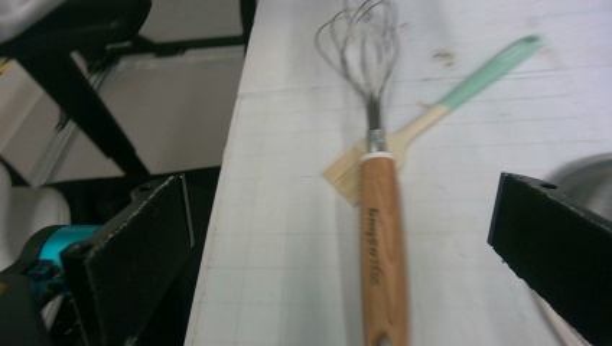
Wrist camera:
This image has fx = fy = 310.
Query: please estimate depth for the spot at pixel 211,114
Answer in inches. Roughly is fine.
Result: 43
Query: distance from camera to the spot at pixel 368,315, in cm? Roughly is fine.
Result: 15
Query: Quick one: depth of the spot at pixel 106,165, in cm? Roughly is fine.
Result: 112
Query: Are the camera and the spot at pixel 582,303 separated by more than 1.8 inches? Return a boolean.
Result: True
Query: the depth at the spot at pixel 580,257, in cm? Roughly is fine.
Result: 6
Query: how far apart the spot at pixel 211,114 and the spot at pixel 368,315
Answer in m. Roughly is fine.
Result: 1.06
